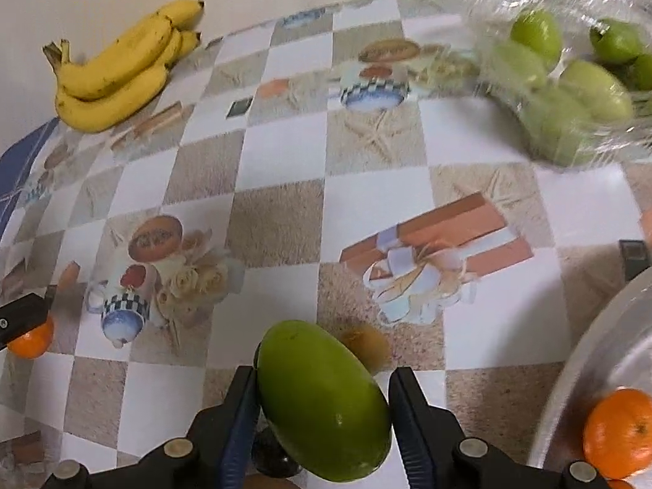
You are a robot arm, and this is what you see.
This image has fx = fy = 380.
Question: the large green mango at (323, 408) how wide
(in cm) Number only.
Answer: 3.6

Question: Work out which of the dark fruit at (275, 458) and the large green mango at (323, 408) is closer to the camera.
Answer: large green mango

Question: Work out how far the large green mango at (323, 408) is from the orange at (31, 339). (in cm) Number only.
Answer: 18.0

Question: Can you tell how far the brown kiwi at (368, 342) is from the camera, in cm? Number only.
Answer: 17.1

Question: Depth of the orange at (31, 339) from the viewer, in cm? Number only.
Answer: 17.0

